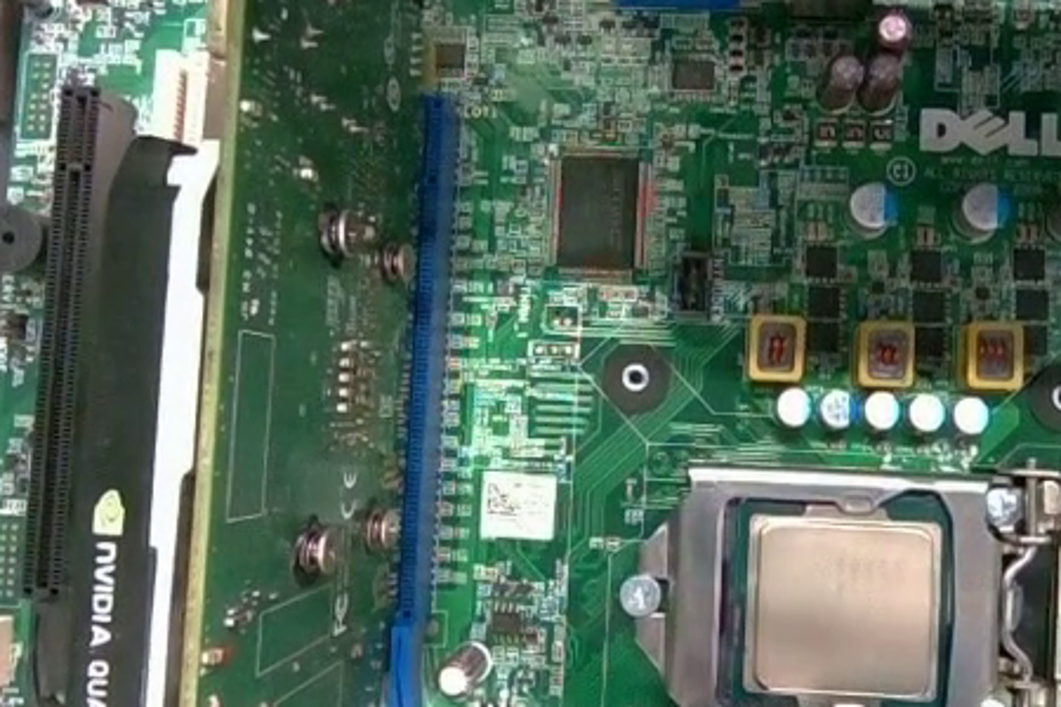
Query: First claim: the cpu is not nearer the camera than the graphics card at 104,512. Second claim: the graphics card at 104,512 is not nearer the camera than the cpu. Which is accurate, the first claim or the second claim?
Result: the first claim
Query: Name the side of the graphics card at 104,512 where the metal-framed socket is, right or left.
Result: right
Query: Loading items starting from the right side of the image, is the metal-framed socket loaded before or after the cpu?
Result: before
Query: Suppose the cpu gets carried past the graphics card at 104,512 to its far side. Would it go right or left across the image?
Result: left
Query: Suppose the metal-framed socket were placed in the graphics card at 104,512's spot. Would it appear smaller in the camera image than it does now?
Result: no
